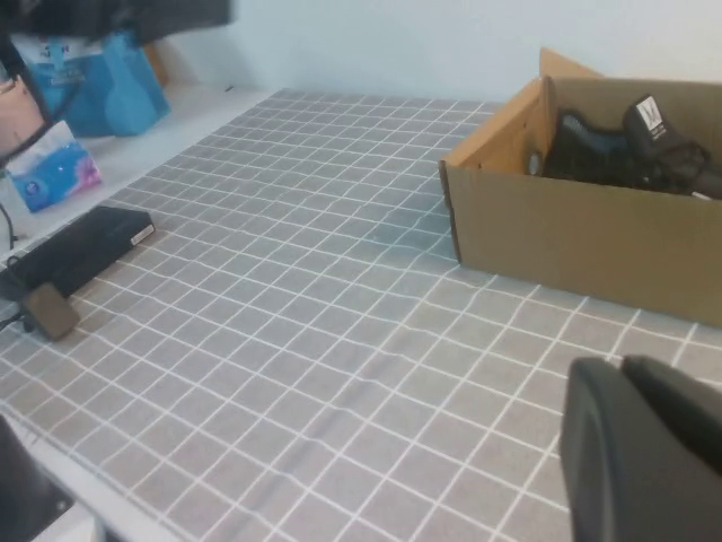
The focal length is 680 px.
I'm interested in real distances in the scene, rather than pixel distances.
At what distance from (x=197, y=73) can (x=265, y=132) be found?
440mm

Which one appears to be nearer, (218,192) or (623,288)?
(623,288)

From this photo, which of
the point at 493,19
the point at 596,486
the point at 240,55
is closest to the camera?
the point at 596,486

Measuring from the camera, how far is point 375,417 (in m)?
0.585

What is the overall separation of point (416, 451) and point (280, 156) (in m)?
0.674

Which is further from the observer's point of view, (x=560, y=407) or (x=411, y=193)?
(x=411, y=193)

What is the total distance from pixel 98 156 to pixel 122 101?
144 mm

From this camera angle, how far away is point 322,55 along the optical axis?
125.6 cm

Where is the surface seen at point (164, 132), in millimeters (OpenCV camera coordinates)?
(-367, -287, 1339)

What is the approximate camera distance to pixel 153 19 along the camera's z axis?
454mm

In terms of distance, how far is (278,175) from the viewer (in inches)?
41.03

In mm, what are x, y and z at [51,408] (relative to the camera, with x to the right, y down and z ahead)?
(-310, 134, 709)

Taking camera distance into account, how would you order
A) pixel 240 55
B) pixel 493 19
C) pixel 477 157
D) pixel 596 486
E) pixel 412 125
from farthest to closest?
pixel 240 55, pixel 412 125, pixel 493 19, pixel 477 157, pixel 596 486

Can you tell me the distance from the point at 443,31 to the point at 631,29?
11.32 inches

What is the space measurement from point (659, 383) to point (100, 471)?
0.603 m

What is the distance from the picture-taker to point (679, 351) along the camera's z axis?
0.561 meters

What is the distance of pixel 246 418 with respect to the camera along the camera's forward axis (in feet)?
2.043

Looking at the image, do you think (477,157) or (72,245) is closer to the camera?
(477,157)

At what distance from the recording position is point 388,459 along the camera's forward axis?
21.41 inches

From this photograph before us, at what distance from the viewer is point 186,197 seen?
1.063 m

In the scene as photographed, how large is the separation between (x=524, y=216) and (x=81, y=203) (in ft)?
2.619

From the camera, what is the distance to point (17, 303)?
0.815 m

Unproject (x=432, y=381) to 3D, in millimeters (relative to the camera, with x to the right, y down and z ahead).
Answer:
(72, 91, 602)
